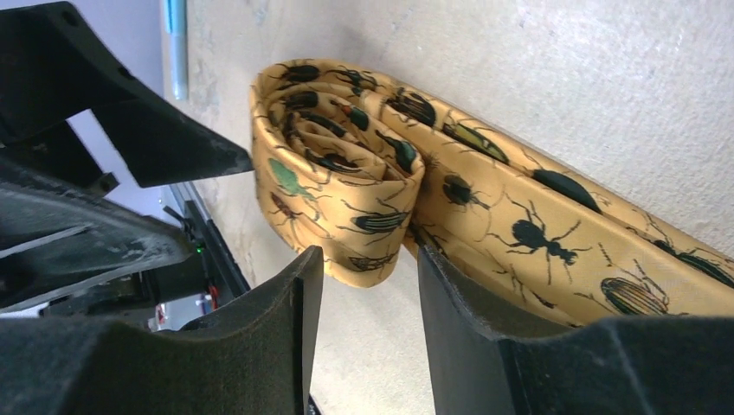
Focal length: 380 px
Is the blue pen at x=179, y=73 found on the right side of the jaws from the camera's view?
No.

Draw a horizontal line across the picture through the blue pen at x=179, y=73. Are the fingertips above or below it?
Below.

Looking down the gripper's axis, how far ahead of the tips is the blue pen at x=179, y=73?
31.6 cm.

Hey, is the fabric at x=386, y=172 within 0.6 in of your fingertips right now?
No.

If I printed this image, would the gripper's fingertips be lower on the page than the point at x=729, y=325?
No.

